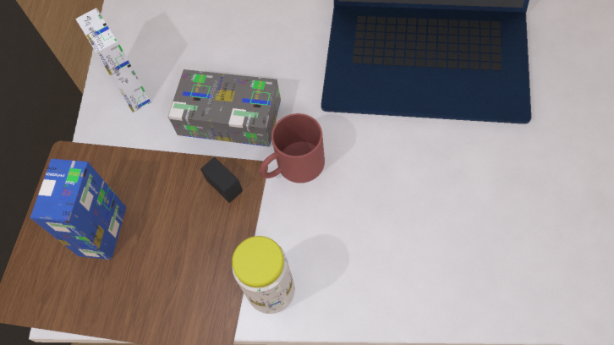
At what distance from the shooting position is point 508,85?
104.8cm

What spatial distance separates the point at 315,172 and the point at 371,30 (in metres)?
0.32

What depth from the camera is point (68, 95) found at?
5.610 feet

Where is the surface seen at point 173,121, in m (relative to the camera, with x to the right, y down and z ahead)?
(-0.229, -0.088, 1.018)

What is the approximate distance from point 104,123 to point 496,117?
2.288 ft

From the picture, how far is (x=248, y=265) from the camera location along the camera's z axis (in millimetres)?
787

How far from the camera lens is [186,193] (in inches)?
39.70

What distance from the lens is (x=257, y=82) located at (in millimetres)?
1025

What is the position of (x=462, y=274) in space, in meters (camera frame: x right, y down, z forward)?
(0.237, 0.156, 0.914)

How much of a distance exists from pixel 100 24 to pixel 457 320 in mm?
727

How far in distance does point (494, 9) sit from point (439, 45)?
0.13m

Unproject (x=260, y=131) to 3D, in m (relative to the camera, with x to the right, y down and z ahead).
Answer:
(-0.077, -0.069, 0.995)

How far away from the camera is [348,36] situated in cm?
112.2

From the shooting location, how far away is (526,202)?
0.96 metres

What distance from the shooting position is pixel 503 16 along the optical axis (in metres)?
1.12

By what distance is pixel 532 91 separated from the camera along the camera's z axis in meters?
1.05

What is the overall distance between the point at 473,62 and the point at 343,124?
0.851 feet

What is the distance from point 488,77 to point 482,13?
5.69 inches
